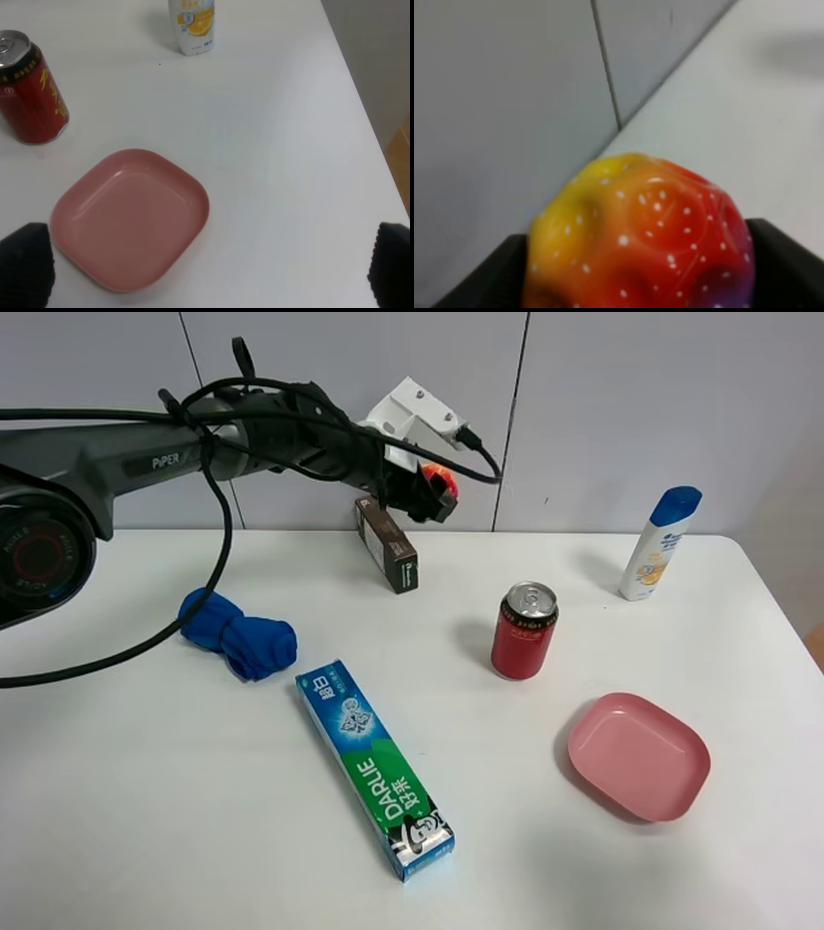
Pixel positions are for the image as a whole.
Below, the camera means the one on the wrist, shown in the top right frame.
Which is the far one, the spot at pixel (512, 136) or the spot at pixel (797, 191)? the spot at pixel (797, 191)
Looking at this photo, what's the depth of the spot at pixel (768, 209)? ~341 millimeters
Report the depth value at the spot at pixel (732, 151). ~390 millimeters
